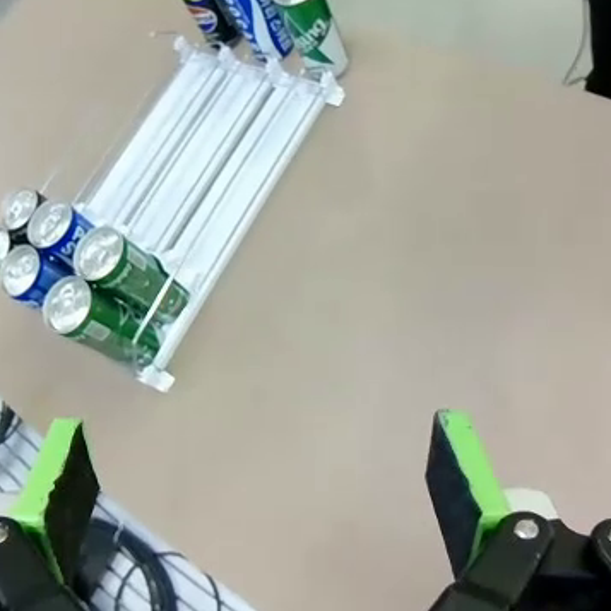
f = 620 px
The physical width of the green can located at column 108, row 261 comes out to 4.8cm.
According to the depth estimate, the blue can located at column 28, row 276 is 54.8cm from the camera.
